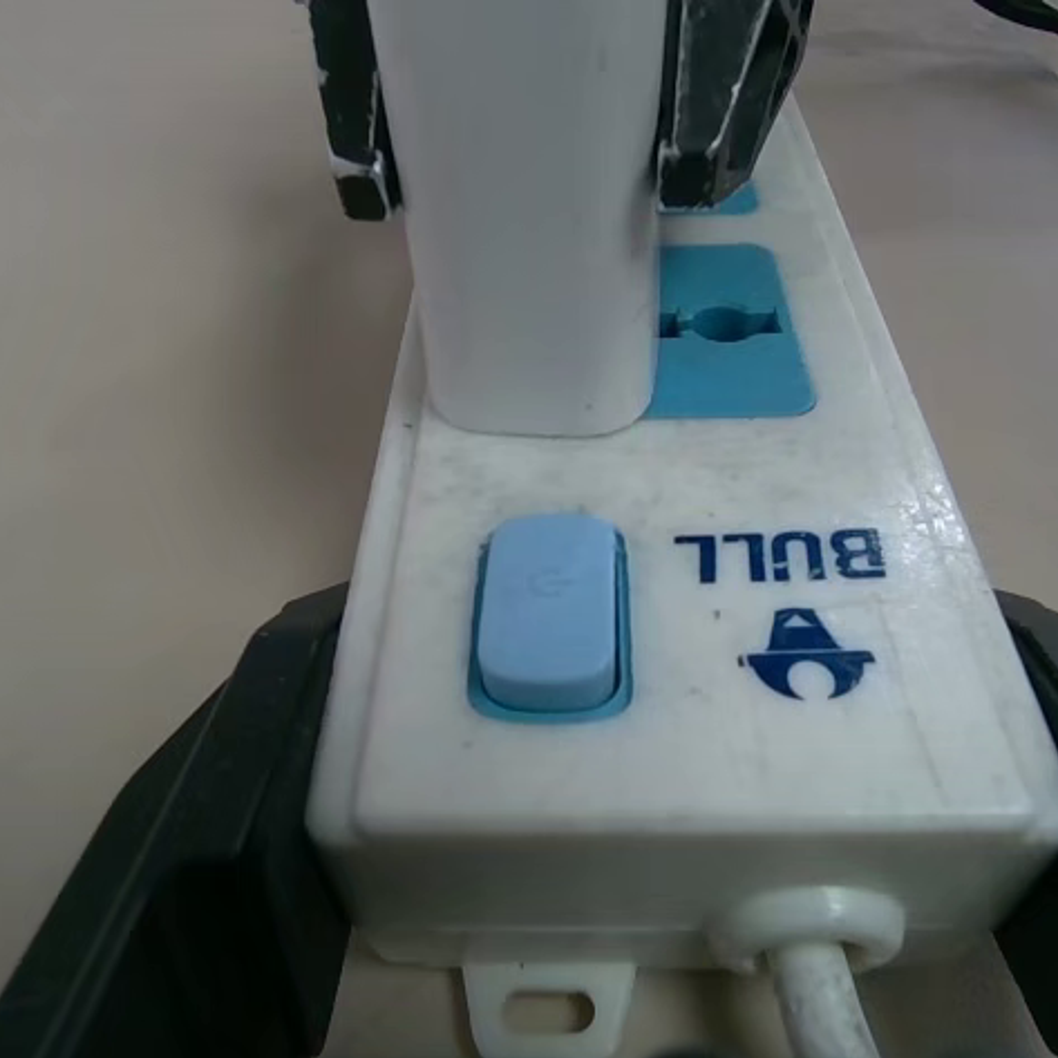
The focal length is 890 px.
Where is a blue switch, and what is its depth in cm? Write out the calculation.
Location: (546, 636)
Opposite edges: (480, 613), (618, 616)
Size in pixels = sqrt((618 - 480)^2 + (616 - 613)^2) = 138 px
Real size ≈ 1.1 cm
Depth = focal length * real size / size in pixels = 890 * 1.1 / 138 = 7.1 cm
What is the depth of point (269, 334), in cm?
14.6
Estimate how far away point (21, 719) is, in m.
0.100
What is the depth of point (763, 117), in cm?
8.0
